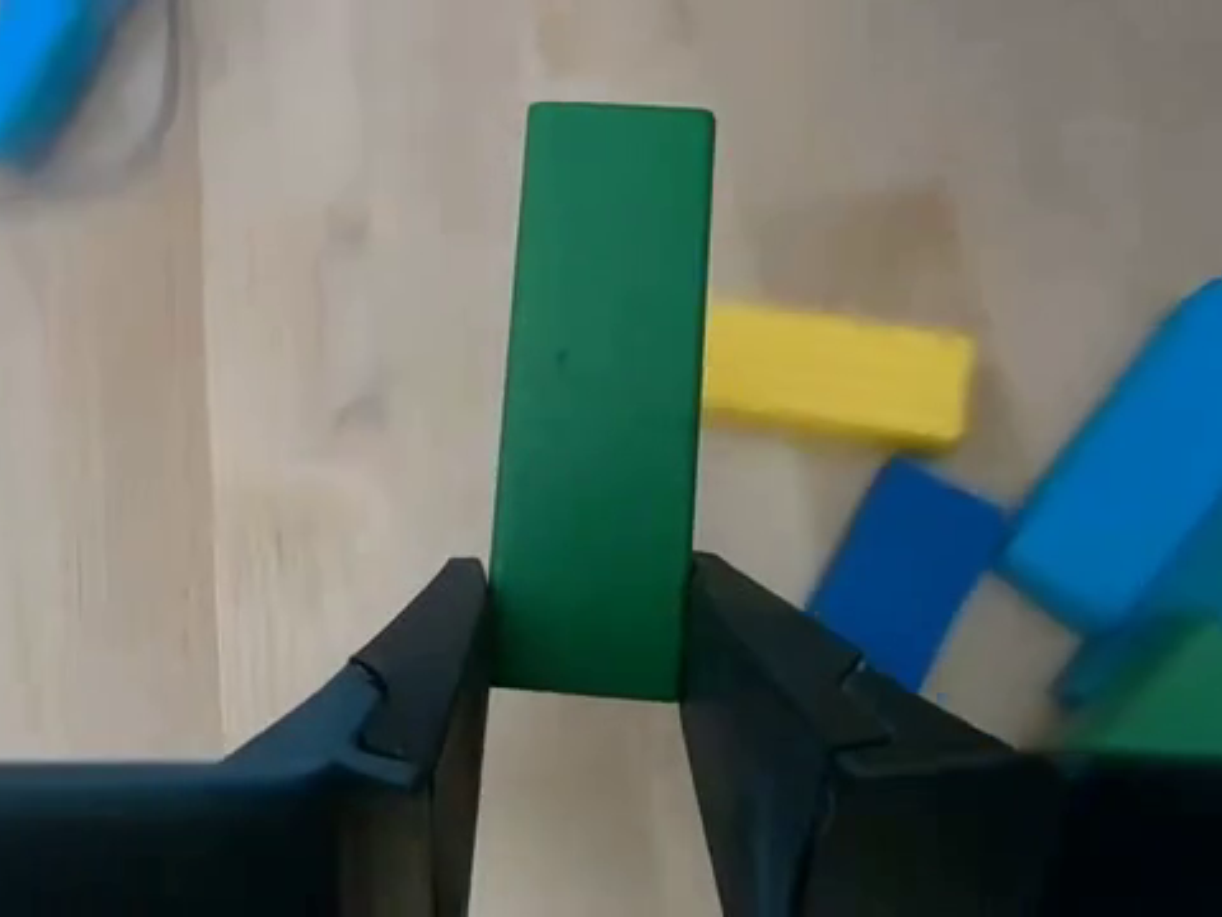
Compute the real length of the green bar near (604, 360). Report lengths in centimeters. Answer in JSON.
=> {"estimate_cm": 7.1}
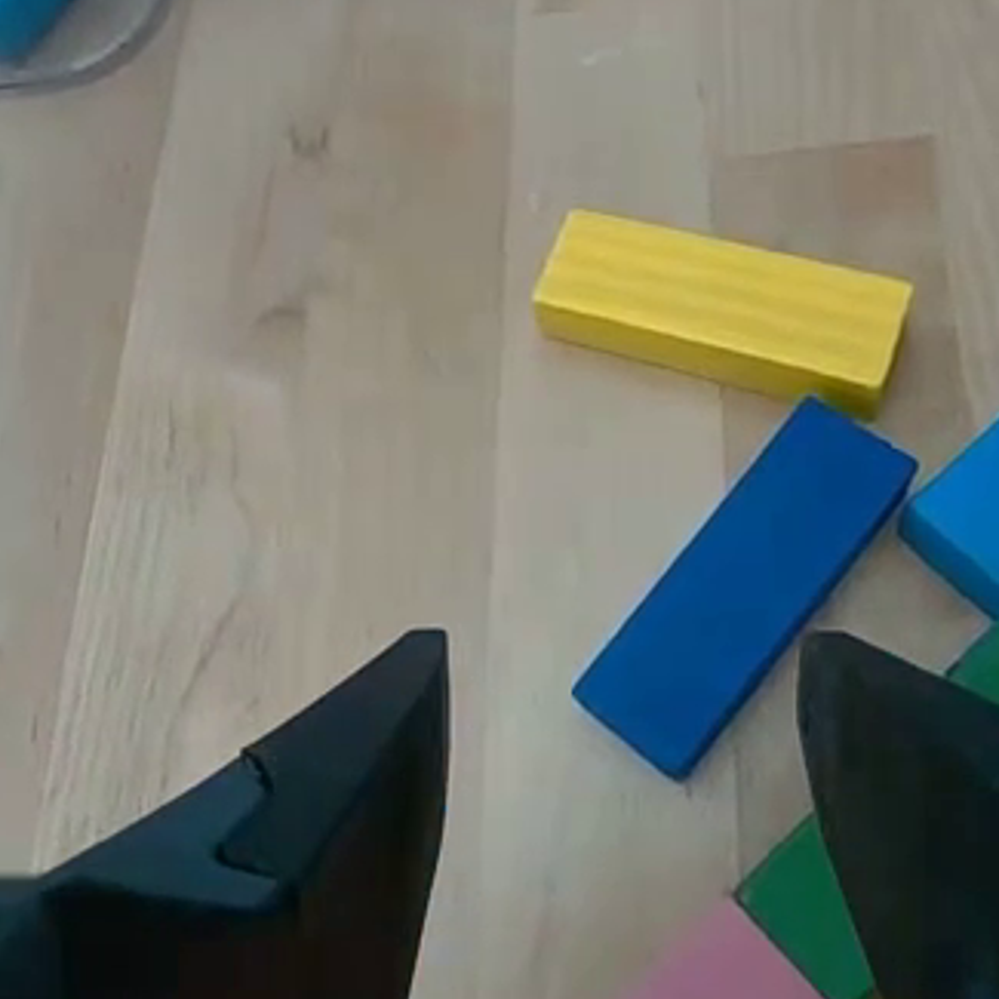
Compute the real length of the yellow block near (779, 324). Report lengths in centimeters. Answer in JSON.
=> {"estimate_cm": 7.1}
